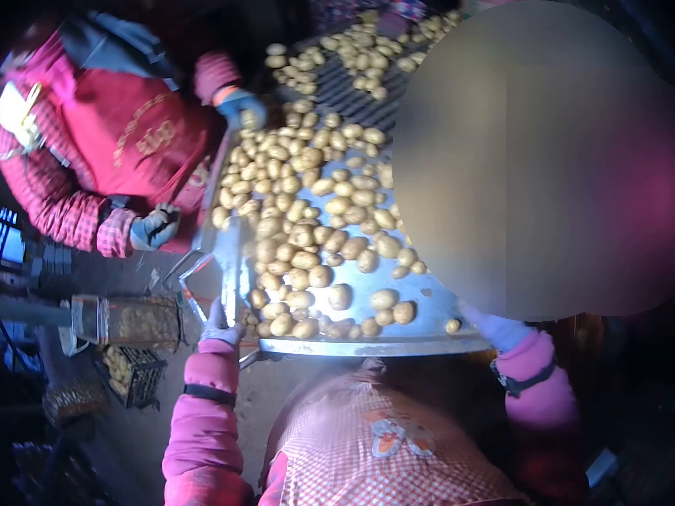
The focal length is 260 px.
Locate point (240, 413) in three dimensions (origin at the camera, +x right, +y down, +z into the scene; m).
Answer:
(-0.534, 0.866, 1.144)

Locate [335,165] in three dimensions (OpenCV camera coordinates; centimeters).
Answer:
(-0.4, -19.3, 54.9)

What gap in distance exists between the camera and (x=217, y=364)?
0.337m

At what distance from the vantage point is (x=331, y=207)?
51.0 cm

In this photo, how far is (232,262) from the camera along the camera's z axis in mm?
461

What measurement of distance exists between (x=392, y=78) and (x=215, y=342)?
74.3cm

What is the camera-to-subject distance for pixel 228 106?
1.509ft

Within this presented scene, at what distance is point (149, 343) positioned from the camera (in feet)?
3.802

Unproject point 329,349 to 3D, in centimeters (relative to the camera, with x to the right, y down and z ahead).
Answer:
(-1.5, 17.1, 43.7)

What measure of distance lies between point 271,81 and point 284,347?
0.700 meters

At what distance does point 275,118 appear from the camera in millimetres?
594

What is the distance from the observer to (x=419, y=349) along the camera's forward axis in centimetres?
40.8

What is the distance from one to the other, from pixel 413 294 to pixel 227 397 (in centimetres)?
37.9

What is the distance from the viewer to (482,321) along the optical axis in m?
0.311

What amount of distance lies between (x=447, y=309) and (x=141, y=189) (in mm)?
698

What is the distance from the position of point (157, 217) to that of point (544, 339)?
25.91 inches

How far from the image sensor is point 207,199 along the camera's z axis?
53.7cm

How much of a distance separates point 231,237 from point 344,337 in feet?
0.954
